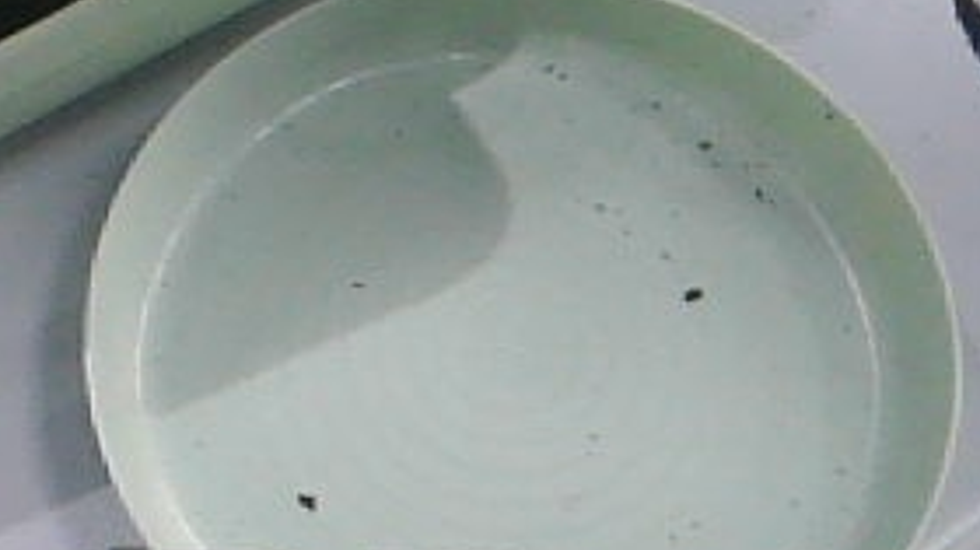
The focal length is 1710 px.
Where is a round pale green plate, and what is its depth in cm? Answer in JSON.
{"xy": [512, 267], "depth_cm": 38.9}
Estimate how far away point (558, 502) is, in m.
0.363
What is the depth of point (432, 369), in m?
0.377
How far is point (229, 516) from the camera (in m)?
0.361
